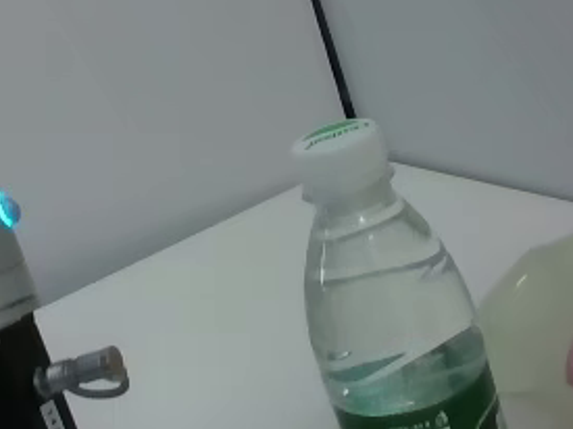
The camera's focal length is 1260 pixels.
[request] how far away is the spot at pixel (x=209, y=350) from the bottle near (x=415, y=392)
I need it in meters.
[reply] approx. 0.327 meters
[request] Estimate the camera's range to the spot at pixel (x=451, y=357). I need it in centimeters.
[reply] approx. 44.5 centimeters
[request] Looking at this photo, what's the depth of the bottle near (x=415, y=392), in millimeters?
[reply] approx. 444 millimeters
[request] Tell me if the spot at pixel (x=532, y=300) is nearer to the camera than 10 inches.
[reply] no
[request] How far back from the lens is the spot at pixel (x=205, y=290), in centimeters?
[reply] approx. 85.2 centimeters
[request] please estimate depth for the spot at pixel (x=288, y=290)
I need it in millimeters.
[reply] approx. 809 millimeters
